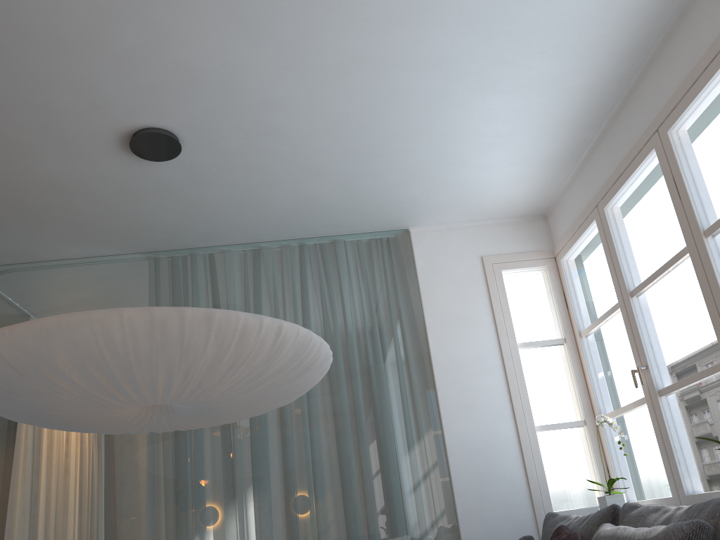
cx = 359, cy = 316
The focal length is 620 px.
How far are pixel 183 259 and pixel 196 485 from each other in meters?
1.44

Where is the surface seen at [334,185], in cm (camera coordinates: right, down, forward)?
(-15, -75, 357)

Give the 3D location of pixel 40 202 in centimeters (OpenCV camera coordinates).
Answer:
(-173, -62, 337)

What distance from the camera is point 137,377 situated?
2.08m

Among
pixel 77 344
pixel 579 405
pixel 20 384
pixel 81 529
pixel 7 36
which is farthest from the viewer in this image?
pixel 579 405

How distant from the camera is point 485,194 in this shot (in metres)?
3.88

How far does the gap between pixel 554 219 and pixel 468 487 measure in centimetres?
184

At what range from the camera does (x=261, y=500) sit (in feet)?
11.7

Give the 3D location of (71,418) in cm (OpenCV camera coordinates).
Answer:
(-111, 39, 240)

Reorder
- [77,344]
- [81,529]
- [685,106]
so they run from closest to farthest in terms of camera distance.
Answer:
1. [77,344]
2. [685,106]
3. [81,529]

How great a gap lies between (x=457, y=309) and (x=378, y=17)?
2.01 m

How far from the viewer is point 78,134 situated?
2881 mm

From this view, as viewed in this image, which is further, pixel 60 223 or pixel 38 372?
pixel 60 223

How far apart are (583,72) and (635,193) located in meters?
34.2

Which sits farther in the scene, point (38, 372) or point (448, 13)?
point (448, 13)

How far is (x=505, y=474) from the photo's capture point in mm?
3671

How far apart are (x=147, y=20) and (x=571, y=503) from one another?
30.2 meters

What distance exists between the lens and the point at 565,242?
3.96 m

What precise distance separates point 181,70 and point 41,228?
1.61 m

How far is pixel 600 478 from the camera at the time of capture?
3.69 meters

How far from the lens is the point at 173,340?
1995 mm

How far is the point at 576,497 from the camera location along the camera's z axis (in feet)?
95.2

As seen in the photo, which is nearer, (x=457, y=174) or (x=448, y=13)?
(x=448, y=13)
